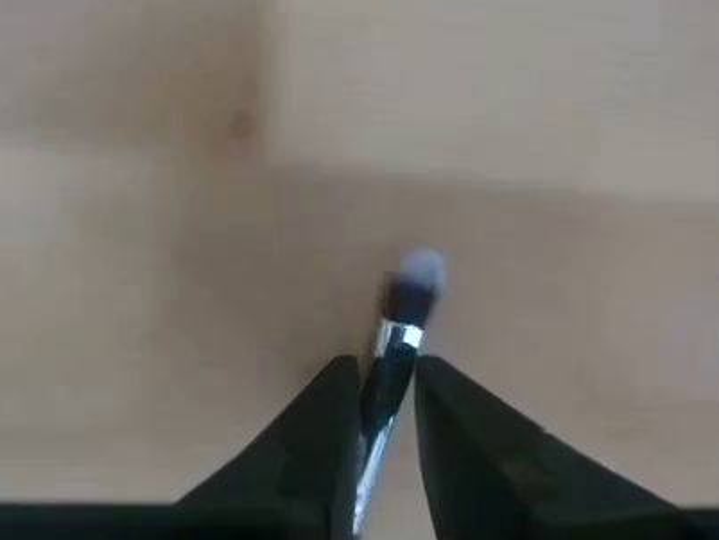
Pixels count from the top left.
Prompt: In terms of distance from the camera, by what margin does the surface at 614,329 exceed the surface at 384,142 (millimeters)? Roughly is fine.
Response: about 24 millimetres

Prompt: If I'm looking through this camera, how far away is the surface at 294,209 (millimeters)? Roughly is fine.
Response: about 96 millimetres

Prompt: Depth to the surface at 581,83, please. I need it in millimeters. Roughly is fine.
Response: about 104 millimetres

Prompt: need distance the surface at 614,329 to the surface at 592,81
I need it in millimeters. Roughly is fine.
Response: about 50 millimetres

